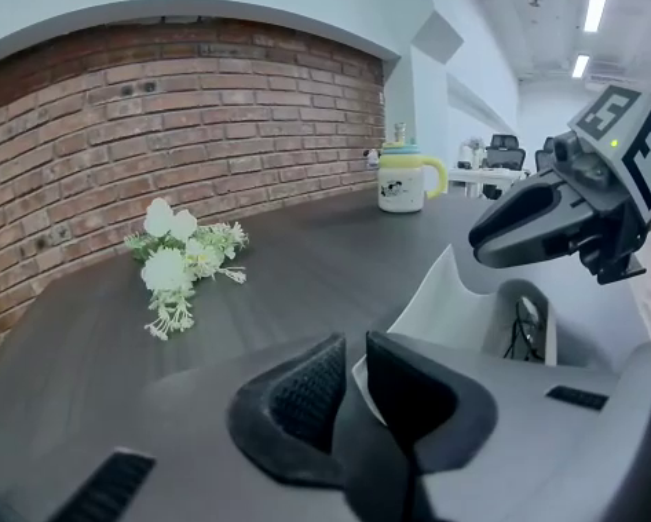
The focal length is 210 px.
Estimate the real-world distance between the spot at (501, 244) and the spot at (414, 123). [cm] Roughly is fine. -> 100cm
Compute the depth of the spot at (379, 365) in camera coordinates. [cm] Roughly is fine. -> 9cm
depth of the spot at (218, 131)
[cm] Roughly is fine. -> 56cm
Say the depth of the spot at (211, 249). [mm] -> 278mm
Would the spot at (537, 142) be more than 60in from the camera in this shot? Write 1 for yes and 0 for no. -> 1
